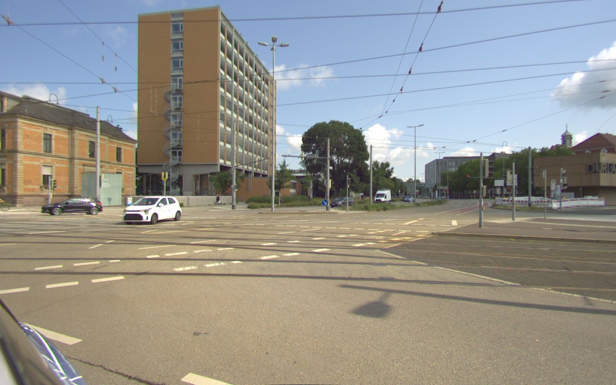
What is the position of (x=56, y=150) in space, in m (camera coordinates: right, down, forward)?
(-32.25, -5.24, 41.87)

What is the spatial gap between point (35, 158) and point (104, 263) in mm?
42761

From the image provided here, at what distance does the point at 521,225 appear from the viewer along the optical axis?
1635 cm

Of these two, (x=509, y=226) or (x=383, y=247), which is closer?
(x=383, y=247)

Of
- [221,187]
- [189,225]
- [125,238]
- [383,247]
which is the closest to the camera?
[383,247]

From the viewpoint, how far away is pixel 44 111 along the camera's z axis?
4176 cm

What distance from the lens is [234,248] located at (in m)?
9.45

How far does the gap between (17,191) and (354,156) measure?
60.2 meters

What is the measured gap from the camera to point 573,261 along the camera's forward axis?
7.67 m

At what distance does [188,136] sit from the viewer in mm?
63816

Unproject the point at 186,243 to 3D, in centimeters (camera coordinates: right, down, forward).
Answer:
(-376, 162, 1032)

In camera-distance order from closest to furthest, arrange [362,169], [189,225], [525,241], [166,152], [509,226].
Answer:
[525,241] < [509,226] < [189,225] < [166,152] < [362,169]

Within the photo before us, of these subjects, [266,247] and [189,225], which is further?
[189,225]

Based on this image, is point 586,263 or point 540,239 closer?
point 586,263

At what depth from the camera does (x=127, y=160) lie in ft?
179

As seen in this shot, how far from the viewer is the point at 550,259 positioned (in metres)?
7.99

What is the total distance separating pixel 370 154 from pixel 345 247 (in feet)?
221

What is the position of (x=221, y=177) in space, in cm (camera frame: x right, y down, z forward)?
(-1574, -253, 6152)

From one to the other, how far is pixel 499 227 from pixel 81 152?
5032 centimetres

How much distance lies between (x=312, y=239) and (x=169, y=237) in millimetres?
5343

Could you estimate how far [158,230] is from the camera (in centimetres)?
1432

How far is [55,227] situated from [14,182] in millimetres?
30478

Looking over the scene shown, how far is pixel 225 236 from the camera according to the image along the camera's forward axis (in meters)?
12.3
